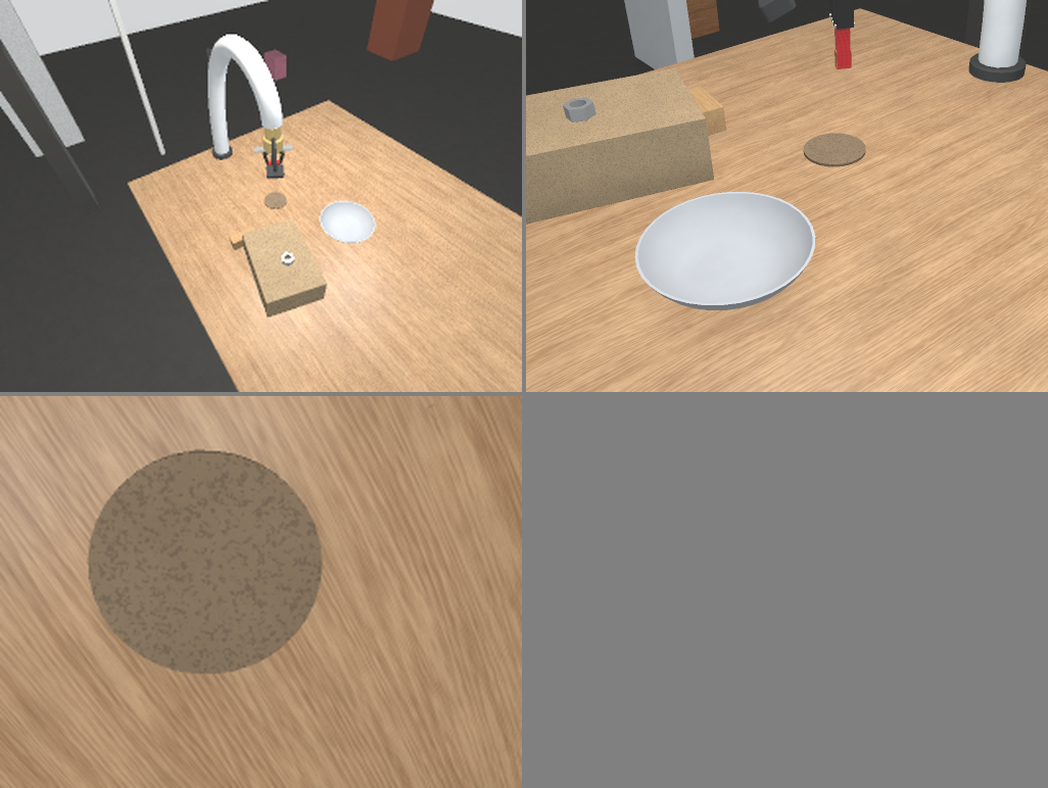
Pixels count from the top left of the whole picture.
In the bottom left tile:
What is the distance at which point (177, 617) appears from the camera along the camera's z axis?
0.206m

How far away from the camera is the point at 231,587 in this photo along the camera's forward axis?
0.204 meters

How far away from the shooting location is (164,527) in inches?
7.65

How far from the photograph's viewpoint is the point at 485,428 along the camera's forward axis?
194mm

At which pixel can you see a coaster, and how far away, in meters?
(205,562), 0.200 meters

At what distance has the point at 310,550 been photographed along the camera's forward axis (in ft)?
0.660

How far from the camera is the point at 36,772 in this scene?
0.760ft
